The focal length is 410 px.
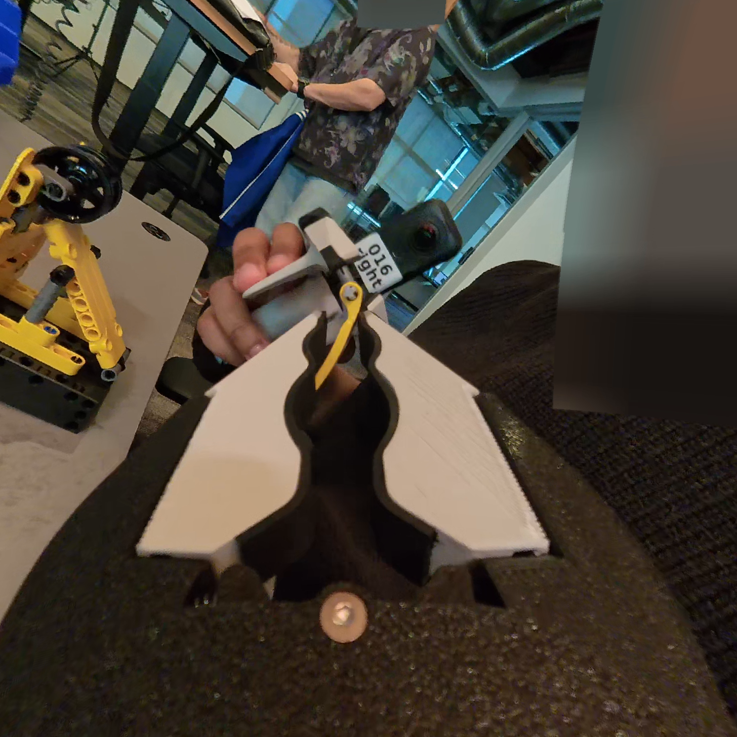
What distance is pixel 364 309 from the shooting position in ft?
0.507

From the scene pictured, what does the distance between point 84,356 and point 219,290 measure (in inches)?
3.12

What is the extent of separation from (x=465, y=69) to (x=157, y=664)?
187.89 inches

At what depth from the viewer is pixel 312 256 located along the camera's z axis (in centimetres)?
18.7

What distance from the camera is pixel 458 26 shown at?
3.332m

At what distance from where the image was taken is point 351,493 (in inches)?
10.64

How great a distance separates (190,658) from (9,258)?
0.217 meters

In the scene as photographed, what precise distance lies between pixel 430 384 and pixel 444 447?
0.020m

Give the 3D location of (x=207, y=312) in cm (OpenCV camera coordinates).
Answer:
(-10.0, -3.5, 24.7)

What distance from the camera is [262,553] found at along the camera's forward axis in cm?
6.8

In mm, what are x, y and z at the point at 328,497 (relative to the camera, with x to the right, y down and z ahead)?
(-27, 84, 268)

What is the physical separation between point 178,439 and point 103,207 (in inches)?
5.62

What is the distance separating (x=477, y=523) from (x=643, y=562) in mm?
24

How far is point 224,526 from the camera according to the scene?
0.217ft

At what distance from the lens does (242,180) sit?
1.792m

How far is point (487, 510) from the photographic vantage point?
72 millimetres

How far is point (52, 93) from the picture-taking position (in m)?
3.119

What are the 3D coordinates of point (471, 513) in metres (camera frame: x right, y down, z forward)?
(0.017, 0.024, 0.071)
